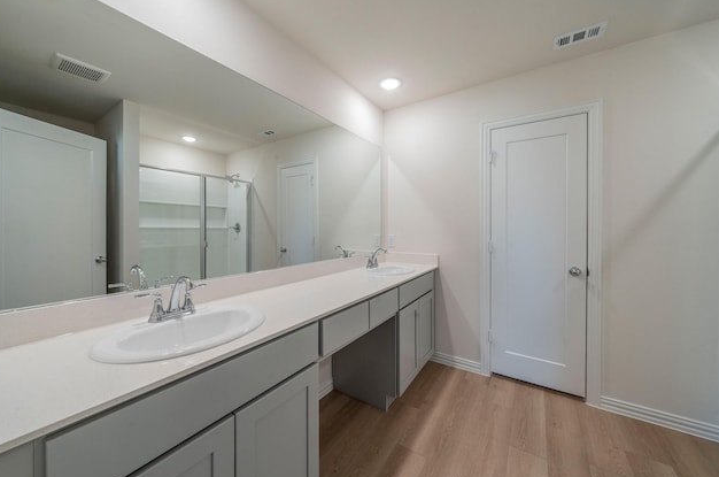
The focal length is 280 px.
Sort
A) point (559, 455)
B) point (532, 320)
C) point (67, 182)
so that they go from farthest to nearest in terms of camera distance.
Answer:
point (532, 320) > point (559, 455) > point (67, 182)

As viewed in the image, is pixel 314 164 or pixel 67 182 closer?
pixel 67 182

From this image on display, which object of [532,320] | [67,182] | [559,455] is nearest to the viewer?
[67,182]

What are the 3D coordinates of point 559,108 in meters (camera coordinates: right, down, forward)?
(1.43, -0.93, 2.00)

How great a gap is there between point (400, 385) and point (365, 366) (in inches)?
10.4

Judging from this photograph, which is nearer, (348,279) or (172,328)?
(172,328)

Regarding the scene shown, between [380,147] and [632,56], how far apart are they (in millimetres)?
1836

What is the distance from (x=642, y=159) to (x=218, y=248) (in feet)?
8.56

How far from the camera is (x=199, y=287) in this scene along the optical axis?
4.37ft

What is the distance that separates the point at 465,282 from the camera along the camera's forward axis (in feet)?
7.83

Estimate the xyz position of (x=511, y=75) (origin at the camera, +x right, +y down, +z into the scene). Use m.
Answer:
(1.19, -1.27, 2.18)

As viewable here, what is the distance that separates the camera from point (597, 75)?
6.17 feet

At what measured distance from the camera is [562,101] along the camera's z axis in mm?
1999

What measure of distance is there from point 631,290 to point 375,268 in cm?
175

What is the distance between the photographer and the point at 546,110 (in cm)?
205

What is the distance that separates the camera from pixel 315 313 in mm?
1183

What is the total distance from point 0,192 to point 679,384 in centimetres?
333

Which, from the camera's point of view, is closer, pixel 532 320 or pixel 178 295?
pixel 178 295

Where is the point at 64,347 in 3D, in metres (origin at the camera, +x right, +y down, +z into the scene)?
(-0.91, 0.34, 0.87)

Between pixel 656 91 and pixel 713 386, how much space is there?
70.2 inches

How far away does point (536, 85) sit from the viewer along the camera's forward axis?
6.87 feet

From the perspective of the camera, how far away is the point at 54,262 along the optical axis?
100 centimetres

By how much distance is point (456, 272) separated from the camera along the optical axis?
242cm
